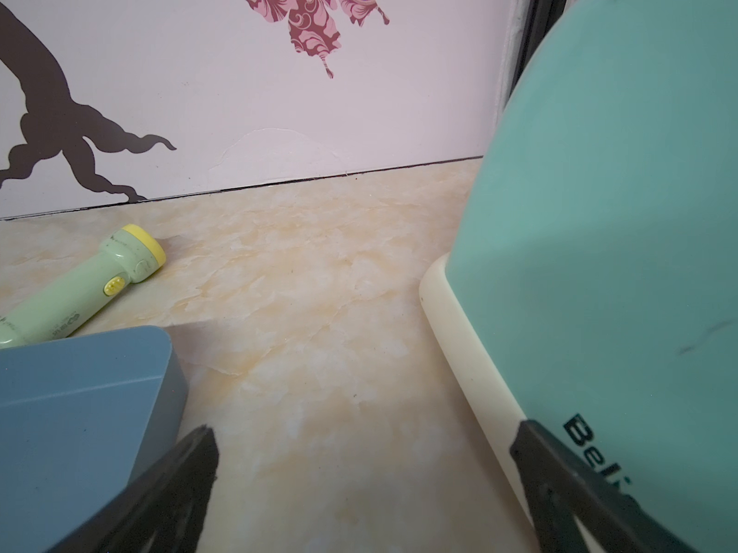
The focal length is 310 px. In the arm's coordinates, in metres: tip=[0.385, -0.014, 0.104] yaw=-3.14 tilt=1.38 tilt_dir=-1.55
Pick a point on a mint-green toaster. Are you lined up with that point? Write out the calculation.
Mint-green toaster: pixel (621, 294)
Going straight down, the gripper lands at: (380, 539)
Error right in the picture ≈ 0.081 m
Error up in the picture ≈ 0.028 m
Picture right, in the arm's axes = (cos(yaw), sin(yaw)) = (cos(-3.14), sin(-3.14)) = (-1.000, -0.002)
Picture up, in the arm's axes = (-sin(yaw), cos(yaw)) = (0.002, -1.000)
Move = error right * picture right + error up * picture up = 0.081 * (-1.000, -0.002) + 0.028 * (0.002, -1.000) = (-0.081, -0.028) m
Target = tip + move = (0.385, -0.014) + (-0.081, -0.028) = (0.304, -0.042) m
Length of the move = sqrt((-0.081)^2 + (-0.028)^2) = 0.086 m
Lined up (within 0.02 m)? 0.086 >= 0.02, so no
